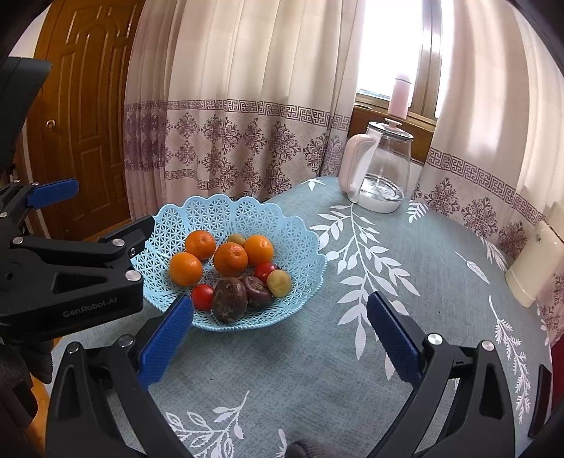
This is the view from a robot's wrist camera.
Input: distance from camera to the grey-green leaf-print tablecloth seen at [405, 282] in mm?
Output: 284 millimetres
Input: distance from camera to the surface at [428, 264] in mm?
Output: 323 millimetres
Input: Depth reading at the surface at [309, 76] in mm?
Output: 555 millimetres
